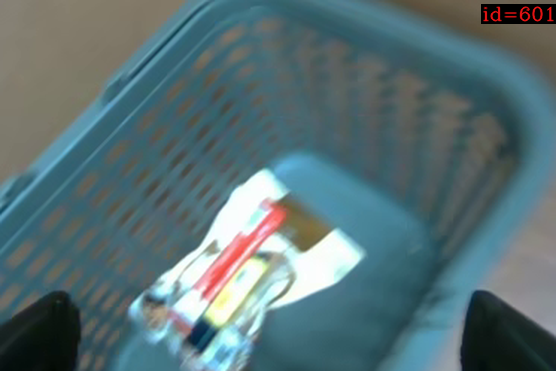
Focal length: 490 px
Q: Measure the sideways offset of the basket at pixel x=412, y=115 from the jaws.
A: right 12.3 cm
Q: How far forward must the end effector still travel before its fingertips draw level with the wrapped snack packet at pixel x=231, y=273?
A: 32.4 cm
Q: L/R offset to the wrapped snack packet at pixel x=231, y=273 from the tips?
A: left 3.4 cm
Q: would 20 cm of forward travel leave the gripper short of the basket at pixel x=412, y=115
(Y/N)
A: Y
